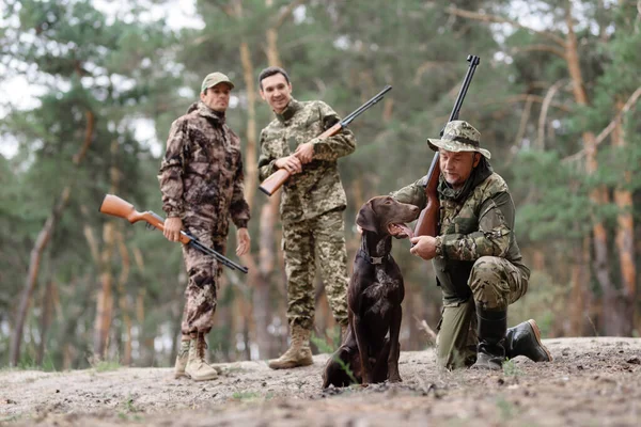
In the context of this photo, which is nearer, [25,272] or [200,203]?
[200,203]

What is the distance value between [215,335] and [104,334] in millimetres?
3843

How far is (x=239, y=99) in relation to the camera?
2227 cm

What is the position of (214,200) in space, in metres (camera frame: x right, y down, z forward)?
(-1.02, -0.13, 6.77)

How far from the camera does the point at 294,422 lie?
300 centimetres

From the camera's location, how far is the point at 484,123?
69.7 feet

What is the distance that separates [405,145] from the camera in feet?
62.8

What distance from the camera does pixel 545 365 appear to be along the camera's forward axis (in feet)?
17.6

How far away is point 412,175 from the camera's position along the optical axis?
1944 cm

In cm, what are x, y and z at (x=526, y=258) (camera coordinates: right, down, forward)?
(833, 184, 2844)

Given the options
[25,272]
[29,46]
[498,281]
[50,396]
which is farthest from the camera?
[25,272]

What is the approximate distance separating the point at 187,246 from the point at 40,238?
1434cm

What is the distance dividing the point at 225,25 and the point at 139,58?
5.14 m

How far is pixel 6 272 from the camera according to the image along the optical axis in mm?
28781

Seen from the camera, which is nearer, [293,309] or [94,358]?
[293,309]

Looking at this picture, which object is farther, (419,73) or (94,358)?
(419,73)

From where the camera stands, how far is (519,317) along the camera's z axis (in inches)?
694

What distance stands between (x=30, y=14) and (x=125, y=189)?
20.2ft

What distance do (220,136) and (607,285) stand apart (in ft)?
45.9

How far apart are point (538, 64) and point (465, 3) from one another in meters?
2.86

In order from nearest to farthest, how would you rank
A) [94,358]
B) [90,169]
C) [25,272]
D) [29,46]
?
[94,358] → [29,46] → [90,169] → [25,272]

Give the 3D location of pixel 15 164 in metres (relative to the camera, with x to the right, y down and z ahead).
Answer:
(-11.41, -1.82, 26.25)

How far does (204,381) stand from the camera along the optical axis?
6332mm
